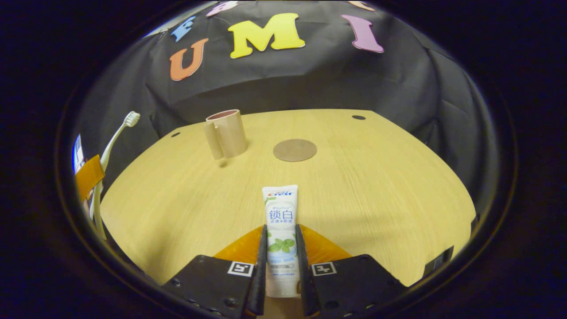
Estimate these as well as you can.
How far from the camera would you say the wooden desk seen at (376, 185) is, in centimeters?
19.3 cm

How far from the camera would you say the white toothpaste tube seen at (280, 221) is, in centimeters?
13.1 cm

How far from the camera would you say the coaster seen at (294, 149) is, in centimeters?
31.6 cm

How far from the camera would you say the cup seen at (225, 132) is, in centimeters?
27.8 cm

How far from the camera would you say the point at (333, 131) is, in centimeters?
38.6 cm

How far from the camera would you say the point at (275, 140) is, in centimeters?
36.7 cm

